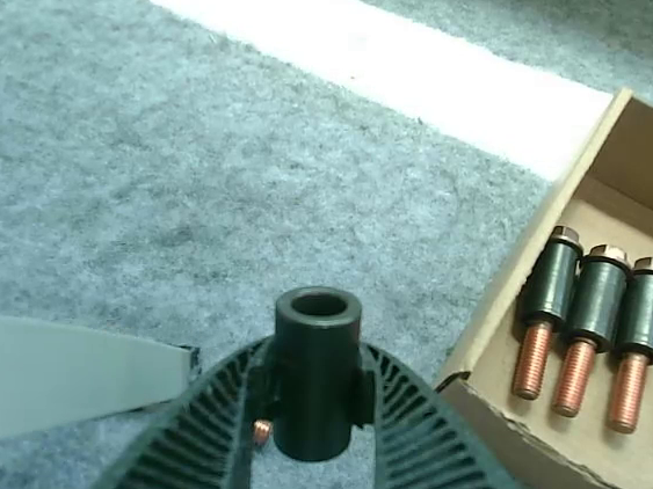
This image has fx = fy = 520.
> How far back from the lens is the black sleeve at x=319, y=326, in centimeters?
10.6 centimeters
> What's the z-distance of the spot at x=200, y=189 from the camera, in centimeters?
23.6 centimeters
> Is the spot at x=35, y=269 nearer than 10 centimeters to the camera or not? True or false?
false
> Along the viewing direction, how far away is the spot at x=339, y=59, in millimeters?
286 millimeters
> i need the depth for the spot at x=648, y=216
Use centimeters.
24.9 centimeters
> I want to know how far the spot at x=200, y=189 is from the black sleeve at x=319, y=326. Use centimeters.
14.7 centimeters
